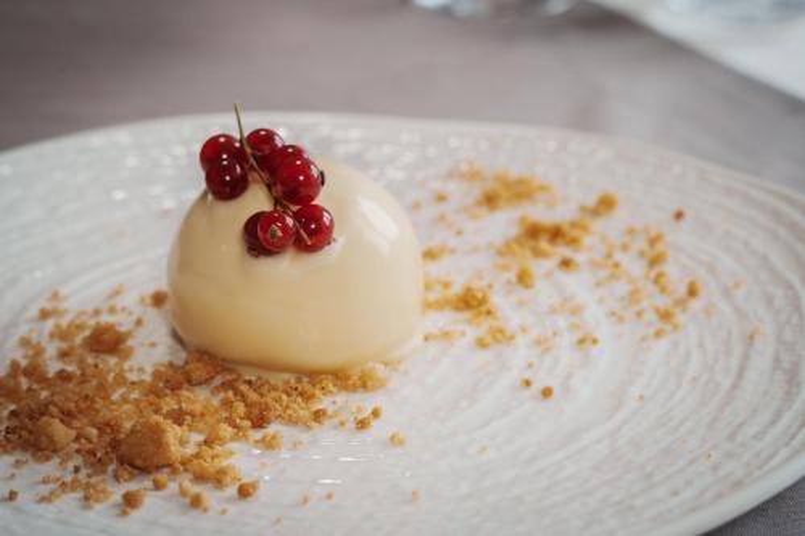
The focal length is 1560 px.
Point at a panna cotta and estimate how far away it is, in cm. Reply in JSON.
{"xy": [297, 282], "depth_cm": 39.7}
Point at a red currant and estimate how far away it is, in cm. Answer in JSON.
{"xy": [298, 181], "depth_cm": 38.7}
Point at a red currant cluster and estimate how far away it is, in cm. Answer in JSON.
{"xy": [279, 182], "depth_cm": 39.0}
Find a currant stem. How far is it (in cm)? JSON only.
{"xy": [263, 176], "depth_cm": 39.6}
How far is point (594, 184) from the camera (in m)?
0.49
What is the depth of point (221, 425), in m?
0.38
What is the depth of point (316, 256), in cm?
39.7
